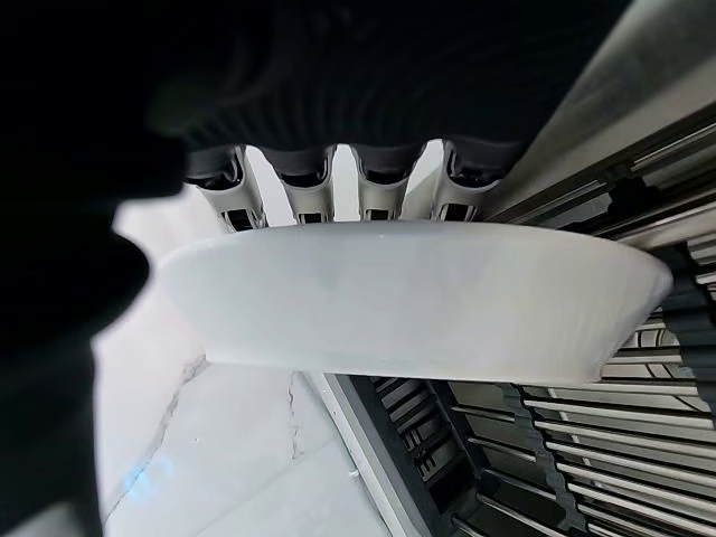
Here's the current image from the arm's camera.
Query: Estimate the distance between the camera and the surface at (652,399). Tell me briefly.
Result: 181 mm or so.
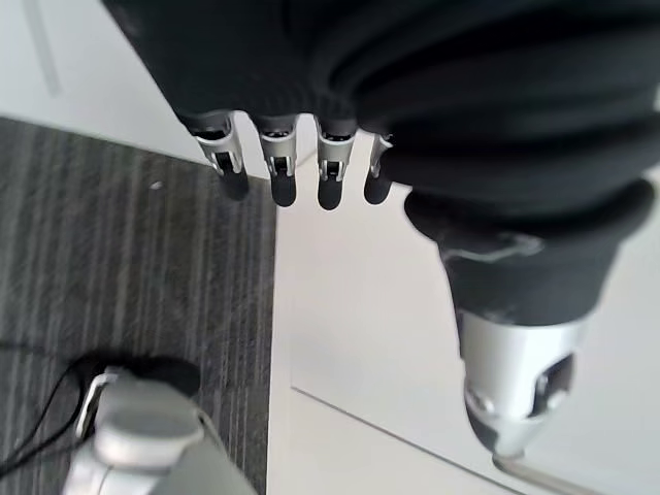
Query: Estimate the distance between the camera and the surface at (28,437). Tell me briefly.
Result: 456 mm or so.
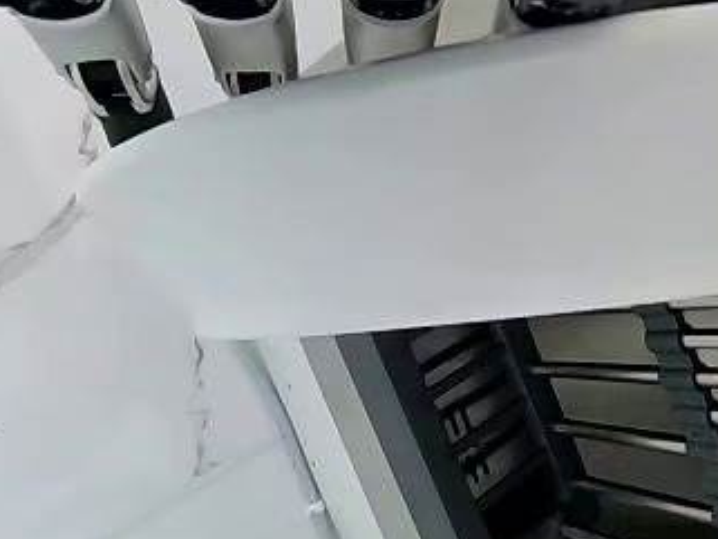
Query: Estimate the distance between the camera and the surface at (343,238). Tell me briefly.
Result: 105 mm or so.
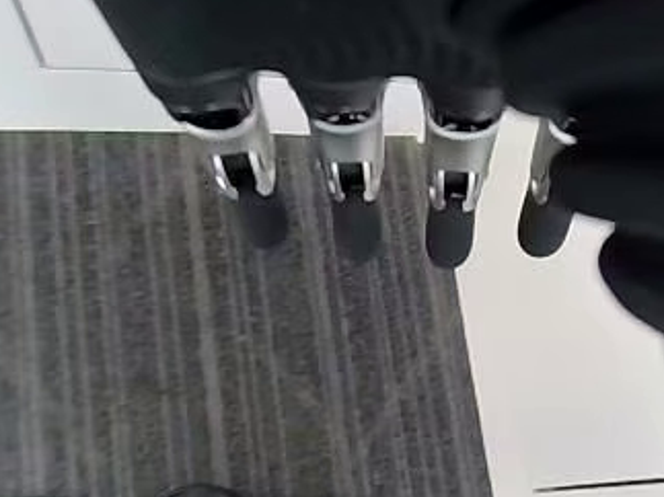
Query: Estimate the distance between the camera and the surface at (101,409). Tell me briefly.
Result: 623 mm or so.
